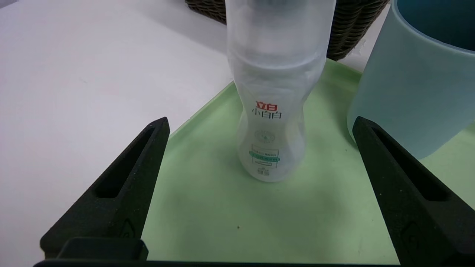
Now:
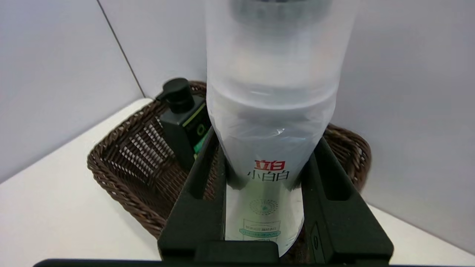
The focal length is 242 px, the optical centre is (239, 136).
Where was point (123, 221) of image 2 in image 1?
[159, 28]
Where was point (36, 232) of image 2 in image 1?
[65, 36]
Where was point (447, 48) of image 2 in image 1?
out of view
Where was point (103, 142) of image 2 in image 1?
out of view
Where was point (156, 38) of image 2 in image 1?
out of view
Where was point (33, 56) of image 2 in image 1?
out of view
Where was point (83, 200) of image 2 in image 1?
[109, 16]
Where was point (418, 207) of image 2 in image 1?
out of view
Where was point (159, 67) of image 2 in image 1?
out of view
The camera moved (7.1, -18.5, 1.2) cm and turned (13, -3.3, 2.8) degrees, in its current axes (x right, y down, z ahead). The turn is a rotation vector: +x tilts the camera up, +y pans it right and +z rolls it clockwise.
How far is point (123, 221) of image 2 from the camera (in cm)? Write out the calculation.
Same point in image 1: (159, 28)
Lens distortion: small
With the camera's turn undone = (159, 28) rotated by (-13, 3.3, -2.8) degrees = (176, 93)
Shift in y = 93 - 221 = -128 px
Pixels from centre = 93 - 136 = -43 px
Depth = (focal length * move down - pixels from centre * move ahead) / shift = (242 * (-18.5) - (-43) * 1.2) / (-128) = (-4477 - (-51.6)) / (-128) = -4425.4 / (-128) = 34.6 cm
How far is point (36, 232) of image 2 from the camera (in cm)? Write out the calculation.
Same point in image 1: (65, 36)
Lens distortion: small
With the camera's turn undone = (65, 36) rotated by (-13, 3.3, -2.8) degrees = (92, 105)
Shift in y = 105 - 232 = -127 px
Pixels from centre = 105 - 136 = -31 px
Depth = (focal length * move down - pixels from centre * move ahead) / shift = (242 * (-18.5) - (-31) * 1.2) / (-127) = (-4477 - (-37.2)) / (-127) = -4439.8 / (-127) = 35.0 cm
